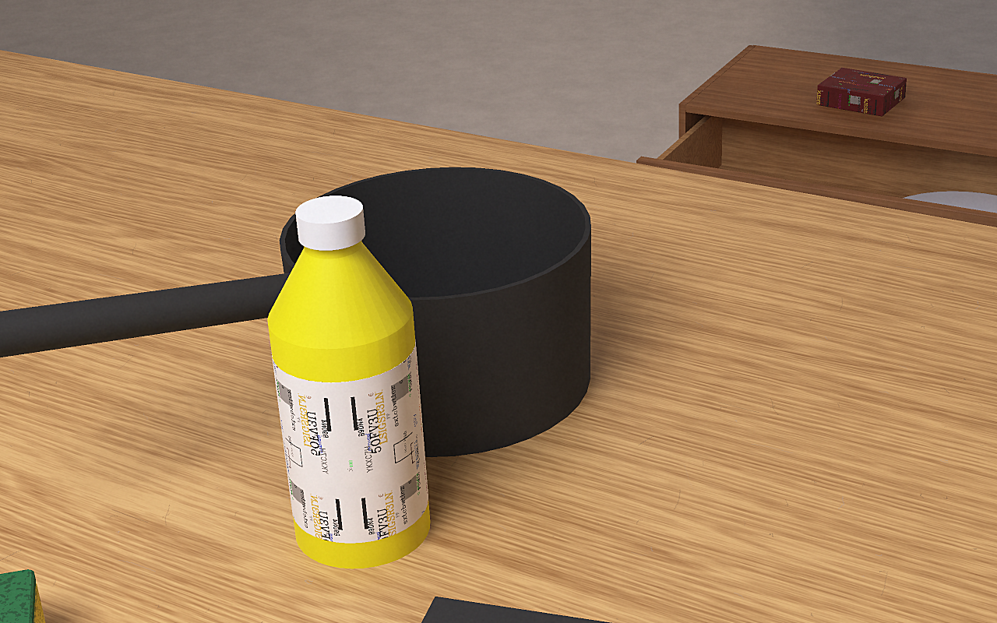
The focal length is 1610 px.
Q1. How far does the camera sit from the pot @ (429, 247)? Roughly is fine.
A1. 38 inches

Q2. If I'm looking through this camera, how far away is the surface at (253, 68)? Roughly is fine.
A2. 155 inches

Q3. In three-dimensional space, how far apart are the bottle @ (348, 395) and the pot @ (429, 247)? Roughly is fine.
A3. 10 inches

Q4. Estimate the distance from the camera to the bottle @ (348, 395). Roughly is fine.
A4. 29 inches

Q5. Between the surface at (482, 269) and the surface at (728, 161), how much farther out is the latter? Roughly is fine.
A5. 44 inches

Q6. Depth reading at the surface at (487, 159)? Roughly is fine.
A6. 48 inches

